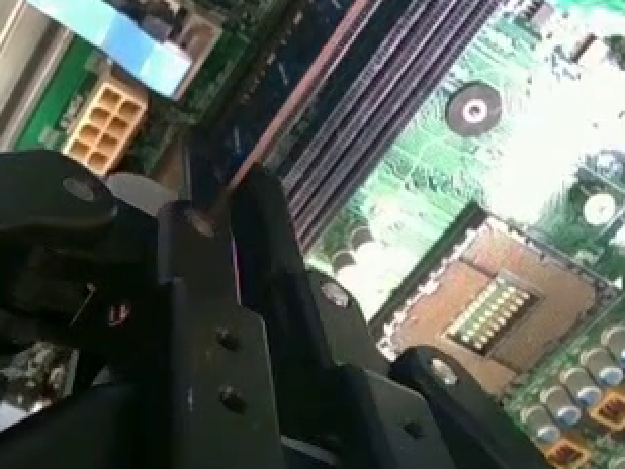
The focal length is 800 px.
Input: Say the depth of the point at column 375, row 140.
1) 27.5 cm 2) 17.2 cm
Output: 2) 17.2 cm
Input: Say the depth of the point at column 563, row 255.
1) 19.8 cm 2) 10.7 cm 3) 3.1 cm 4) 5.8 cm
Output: 1) 19.8 cm
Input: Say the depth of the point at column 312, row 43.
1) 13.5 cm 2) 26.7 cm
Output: 1) 13.5 cm
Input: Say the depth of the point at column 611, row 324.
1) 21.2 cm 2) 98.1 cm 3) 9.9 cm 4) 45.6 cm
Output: 1) 21.2 cm
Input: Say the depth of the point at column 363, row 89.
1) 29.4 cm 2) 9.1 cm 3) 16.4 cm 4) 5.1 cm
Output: 3) 16.4 cm
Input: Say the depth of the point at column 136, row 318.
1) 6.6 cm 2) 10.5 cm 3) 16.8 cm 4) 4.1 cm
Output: 2) 10.5 cm
